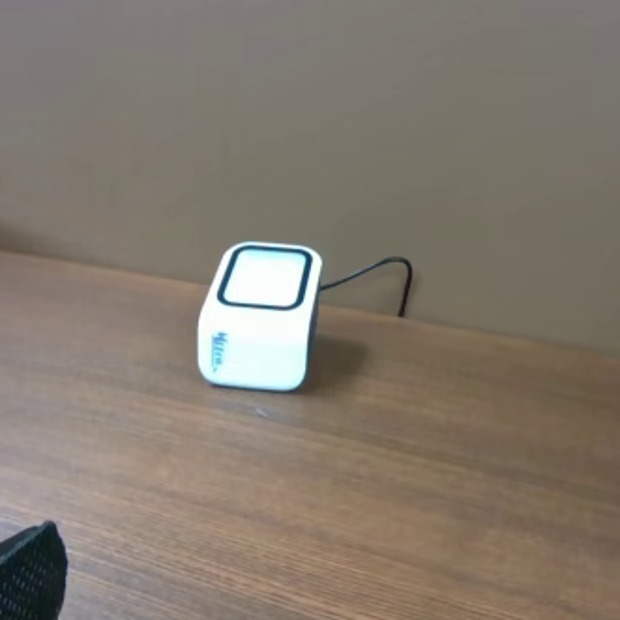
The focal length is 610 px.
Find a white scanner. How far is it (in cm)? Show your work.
Position in the image: (257, 321)
Edges: (203, 310), (315, 321)
Size in the image = √((315 − 203)² + (321 − 310)²) = 113 px
Physical size ≈ 9.1 cm
Distance from the camera = focal length × physical size ÷ size in the image = 610 × 9.1 ÷ 113 = 49.1 cm
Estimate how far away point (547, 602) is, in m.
0.32
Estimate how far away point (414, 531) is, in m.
0.36
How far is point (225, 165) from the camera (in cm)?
63.7
